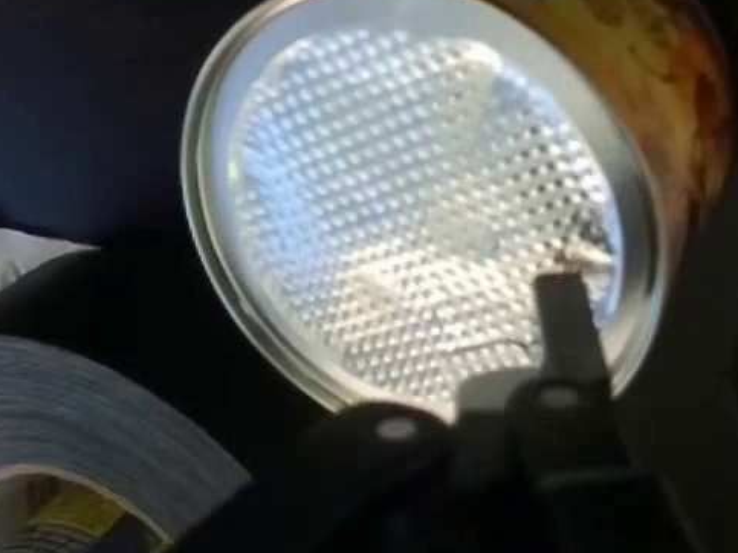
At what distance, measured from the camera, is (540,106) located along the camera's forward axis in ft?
0.511

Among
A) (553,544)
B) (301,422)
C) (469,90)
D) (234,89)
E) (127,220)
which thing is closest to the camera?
(553,544)

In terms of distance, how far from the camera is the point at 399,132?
0.555ft

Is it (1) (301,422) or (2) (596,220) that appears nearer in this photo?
(2) (596,220)

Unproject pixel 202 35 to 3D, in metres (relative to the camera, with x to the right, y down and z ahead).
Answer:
(-0.039, -0.057, 0.265)

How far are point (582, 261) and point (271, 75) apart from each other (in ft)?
0.184

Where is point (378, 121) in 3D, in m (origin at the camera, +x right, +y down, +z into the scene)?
(0.002, -0.024, 0.170)

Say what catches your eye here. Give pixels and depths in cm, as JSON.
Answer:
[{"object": "tin", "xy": [408, 188], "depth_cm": 17.4}]

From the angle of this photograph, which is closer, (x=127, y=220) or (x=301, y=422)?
(x=301, y=422)

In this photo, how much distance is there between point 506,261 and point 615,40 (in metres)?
0.037

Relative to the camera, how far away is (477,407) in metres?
0.135

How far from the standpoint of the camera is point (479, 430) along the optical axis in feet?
0.420

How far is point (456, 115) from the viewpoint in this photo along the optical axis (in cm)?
16.3

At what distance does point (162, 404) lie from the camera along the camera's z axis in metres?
0.253

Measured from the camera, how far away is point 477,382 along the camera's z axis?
0.476 ft

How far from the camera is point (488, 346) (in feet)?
0.601

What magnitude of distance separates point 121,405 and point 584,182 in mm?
140

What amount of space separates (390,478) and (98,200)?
0.696 feet
